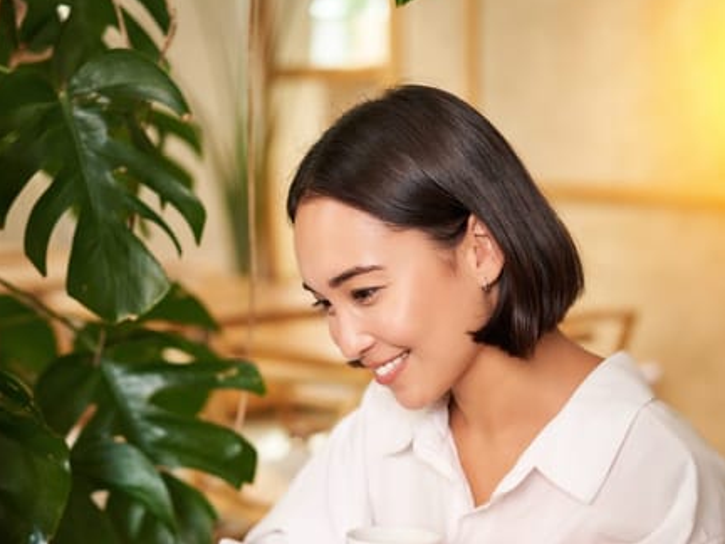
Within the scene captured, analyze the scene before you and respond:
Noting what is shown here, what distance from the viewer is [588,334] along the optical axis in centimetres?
384

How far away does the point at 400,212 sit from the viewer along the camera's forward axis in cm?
149

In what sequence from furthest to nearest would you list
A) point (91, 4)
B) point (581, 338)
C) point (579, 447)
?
point (581, 338)
point (91, 4)
point (579, 447)

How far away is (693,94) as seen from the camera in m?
4.29

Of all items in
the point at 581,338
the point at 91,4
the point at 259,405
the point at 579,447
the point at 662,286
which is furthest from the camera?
the point at 259,405

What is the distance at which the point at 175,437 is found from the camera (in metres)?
1.96

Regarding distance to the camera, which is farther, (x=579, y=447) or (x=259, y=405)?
(x=259, y=405)

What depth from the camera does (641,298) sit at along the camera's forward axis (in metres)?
4.56

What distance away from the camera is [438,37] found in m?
5.28

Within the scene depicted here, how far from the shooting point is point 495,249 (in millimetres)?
1539

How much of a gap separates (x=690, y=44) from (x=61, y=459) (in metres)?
3.01

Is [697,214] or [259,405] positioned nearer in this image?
[697,214]

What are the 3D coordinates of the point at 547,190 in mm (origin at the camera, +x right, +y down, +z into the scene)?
(563, -247, 4874)

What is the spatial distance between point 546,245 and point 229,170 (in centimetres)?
484

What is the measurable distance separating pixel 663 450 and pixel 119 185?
67 centimetres

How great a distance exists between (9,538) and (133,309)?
0.28 metres

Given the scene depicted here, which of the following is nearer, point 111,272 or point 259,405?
point 111,272

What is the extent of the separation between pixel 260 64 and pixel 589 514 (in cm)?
504

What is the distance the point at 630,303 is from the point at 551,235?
3.12 metres

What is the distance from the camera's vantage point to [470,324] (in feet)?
5.09

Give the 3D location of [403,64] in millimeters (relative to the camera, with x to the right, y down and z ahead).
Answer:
(141, -710, 5512)

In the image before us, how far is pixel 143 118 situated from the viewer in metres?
1.97

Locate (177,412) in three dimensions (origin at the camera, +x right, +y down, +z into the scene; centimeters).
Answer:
(-23, 18, 205)
